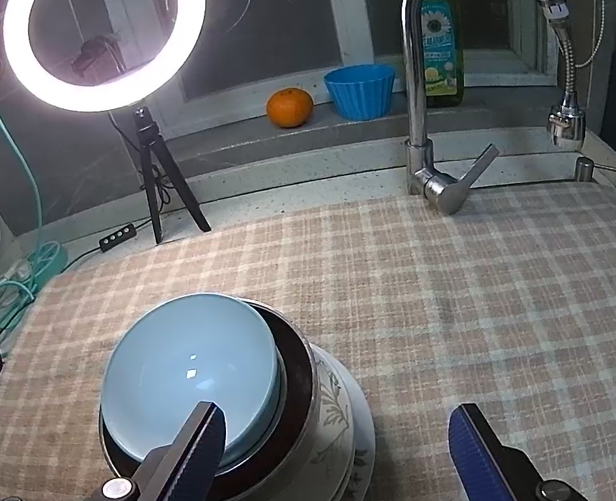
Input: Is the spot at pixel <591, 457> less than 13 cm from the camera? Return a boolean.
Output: false
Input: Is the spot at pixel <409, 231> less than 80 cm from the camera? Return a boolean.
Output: true
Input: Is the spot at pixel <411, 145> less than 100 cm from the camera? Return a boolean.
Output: true
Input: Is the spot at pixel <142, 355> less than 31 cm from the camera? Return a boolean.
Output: true
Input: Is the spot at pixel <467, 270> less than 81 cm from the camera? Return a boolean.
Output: true
